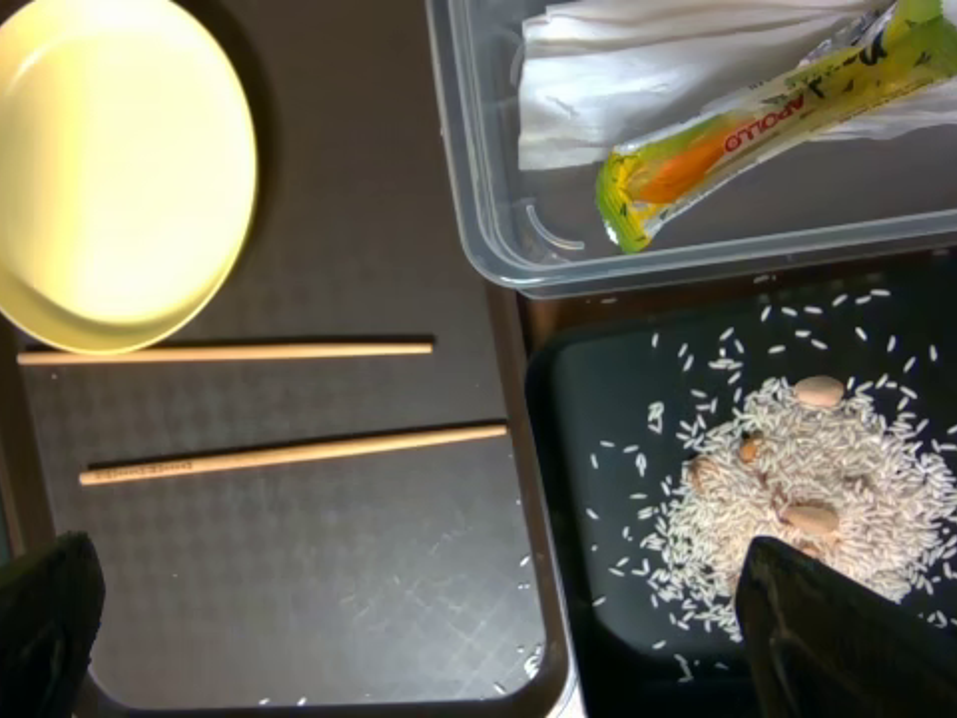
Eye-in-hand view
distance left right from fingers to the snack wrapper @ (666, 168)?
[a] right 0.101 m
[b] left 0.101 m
a
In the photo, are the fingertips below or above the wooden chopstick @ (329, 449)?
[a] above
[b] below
b
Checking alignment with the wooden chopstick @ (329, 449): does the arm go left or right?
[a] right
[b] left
b
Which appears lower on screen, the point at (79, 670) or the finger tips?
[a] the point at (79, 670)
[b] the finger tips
a
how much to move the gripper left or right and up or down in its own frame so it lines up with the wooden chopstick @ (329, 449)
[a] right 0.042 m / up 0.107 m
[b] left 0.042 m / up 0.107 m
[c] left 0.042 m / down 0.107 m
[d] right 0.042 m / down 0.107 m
c
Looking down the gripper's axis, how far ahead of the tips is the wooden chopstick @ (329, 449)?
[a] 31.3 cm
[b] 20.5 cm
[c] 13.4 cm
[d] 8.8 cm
b
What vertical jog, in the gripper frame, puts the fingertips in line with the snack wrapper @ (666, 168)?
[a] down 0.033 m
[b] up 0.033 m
b
